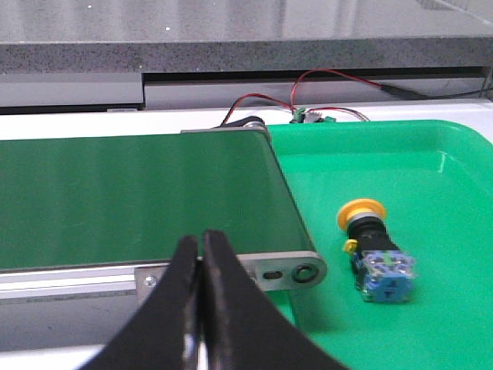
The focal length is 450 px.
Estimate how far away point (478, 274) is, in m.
0.327
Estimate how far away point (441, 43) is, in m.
0.524
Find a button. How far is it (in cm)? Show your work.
Location: (373, 250)
Endpoints: (361, 199), (393, 302)
Size in the image = sqrt((393 - 361)^2 + (302 - 199)^2) = 108 px
True size: about 8.2 cm
Depth = focal length * true size / size in the image = 450 * 8.2 / 108 = 34.2 cm
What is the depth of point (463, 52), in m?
0.531
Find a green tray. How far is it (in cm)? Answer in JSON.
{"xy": [447, 164], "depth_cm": 44.9}
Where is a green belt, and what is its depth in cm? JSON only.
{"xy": [91, 201], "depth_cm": 31.0}
